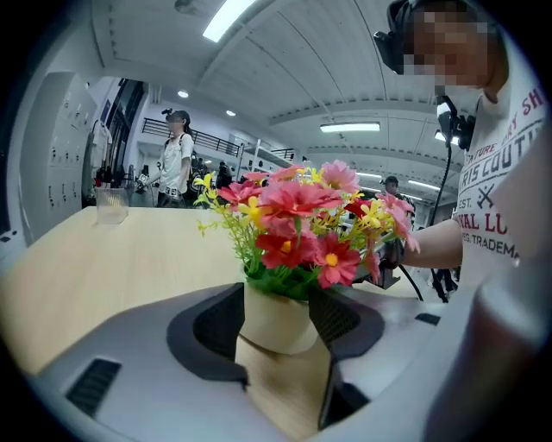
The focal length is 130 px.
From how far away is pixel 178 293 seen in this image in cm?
16.9

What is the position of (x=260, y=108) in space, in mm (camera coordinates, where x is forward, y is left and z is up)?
(2579, 395, 2715)

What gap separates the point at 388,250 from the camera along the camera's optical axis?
176 mm

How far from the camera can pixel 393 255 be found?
17.2 cm

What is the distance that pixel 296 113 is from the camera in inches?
99.08

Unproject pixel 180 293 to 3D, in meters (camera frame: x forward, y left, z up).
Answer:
(0.170, 0.158, -0.121)

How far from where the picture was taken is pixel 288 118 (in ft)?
8.777

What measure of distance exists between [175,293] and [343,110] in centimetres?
308.6

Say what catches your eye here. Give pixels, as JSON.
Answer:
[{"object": "flower pot", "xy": [272, 318]}]

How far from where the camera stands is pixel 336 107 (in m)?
1.902

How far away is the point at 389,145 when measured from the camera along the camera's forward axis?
8.440ft

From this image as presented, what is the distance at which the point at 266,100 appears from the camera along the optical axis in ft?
7.427
